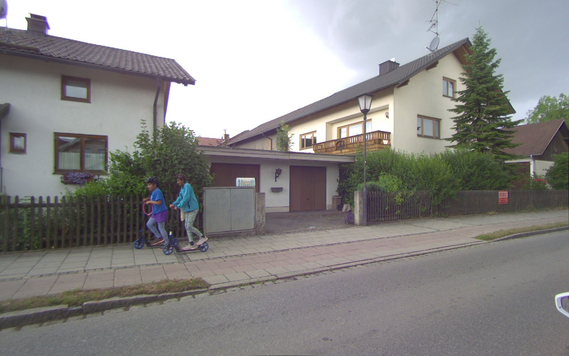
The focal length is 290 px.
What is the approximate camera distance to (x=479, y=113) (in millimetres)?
16207

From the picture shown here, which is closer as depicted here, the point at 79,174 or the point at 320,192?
the point at 79,174

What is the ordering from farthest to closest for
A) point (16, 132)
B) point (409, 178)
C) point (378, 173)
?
1. point (378, 173)
2. point (409, 178)
3. point (16, 132)

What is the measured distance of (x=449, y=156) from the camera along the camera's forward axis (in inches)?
600

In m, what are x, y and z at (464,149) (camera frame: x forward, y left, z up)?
(15.20, -9.25, 1.53)

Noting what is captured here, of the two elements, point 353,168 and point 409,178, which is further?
point 353,168

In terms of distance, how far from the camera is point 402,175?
1247 cm

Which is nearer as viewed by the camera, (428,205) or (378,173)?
(428,205)

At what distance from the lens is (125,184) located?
6.54 meters

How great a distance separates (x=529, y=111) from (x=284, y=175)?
43.7 metres

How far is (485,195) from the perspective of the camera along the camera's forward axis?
13.7 m

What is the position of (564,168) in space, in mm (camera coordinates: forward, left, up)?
(19457, -18526, 764)

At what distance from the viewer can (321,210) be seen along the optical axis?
47.5 feet

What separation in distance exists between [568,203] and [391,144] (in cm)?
1228

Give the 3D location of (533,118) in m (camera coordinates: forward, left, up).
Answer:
(38.90, -32.89, 7.93)

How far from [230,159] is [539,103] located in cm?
4449

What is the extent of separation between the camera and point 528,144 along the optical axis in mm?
33608

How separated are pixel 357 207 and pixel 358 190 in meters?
0.54

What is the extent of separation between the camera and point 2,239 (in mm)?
5332

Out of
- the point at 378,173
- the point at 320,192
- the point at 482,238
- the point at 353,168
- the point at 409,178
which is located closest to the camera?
the point at 482,238

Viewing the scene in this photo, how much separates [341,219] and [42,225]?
8.46 metres

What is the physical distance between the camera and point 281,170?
14668 mm

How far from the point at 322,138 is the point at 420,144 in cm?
720
